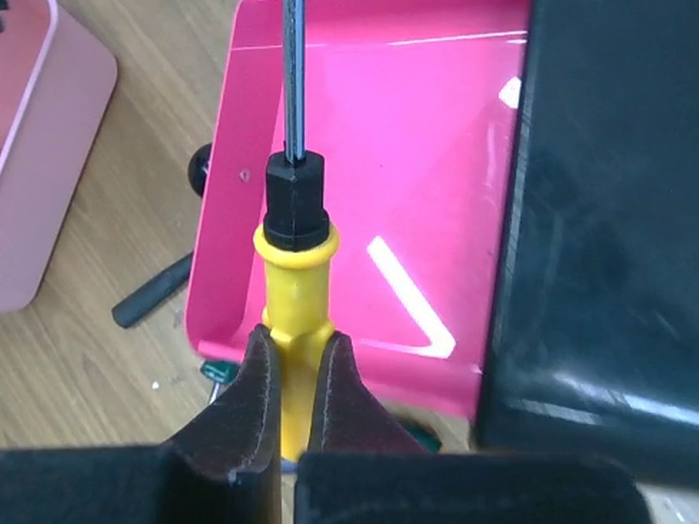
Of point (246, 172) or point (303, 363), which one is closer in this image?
point (303, 363)

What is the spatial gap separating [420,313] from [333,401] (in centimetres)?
15.2

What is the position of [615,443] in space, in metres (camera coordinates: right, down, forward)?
(0.080, 0.055, 0.169)

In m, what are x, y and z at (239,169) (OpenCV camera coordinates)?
(-0.052, -0.044, 0.264)

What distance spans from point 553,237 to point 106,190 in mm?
354

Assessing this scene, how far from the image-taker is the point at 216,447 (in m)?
0.08

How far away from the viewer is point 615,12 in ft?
0.59

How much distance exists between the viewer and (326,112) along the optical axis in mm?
272

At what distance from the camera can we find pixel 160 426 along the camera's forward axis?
1.307 ft

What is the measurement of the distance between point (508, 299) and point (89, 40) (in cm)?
34.9

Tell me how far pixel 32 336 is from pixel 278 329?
1.235ft

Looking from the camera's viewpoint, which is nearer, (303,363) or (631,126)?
(303,363)

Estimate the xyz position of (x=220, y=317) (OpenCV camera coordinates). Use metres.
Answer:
(-0.060, 0.026, 0.260)

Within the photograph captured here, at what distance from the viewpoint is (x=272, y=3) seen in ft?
0.86

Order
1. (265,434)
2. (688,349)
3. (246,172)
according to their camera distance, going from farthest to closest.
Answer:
(246,172) > (688,349) > (265,434)

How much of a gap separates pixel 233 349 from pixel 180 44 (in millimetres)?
278

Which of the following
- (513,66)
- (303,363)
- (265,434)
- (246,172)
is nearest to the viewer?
(265,434)

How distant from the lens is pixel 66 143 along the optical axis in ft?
1.30

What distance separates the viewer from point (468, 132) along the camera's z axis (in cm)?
24.5

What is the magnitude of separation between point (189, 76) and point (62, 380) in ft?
0.82

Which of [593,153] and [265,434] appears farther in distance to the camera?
[593,153]

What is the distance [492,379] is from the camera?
7.03 inches

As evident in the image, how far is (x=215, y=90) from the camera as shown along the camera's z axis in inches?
16.22
